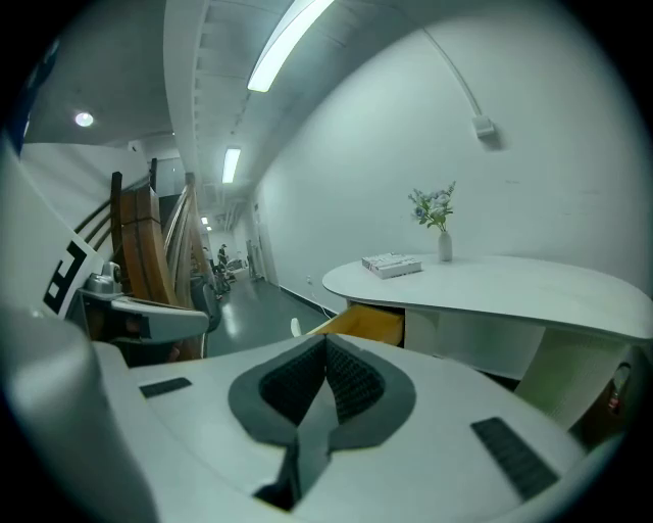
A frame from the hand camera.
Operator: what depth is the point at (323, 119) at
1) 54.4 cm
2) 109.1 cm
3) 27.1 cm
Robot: 2
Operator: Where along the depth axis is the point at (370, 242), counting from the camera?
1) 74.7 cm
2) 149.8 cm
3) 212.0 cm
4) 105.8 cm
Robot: 4
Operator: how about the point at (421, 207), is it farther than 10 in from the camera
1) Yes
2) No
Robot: 1
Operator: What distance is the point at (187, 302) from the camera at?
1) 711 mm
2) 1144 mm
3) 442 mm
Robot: 2
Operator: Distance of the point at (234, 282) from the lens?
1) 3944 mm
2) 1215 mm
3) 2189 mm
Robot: 1
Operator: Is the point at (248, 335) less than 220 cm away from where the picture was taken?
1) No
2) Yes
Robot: 2
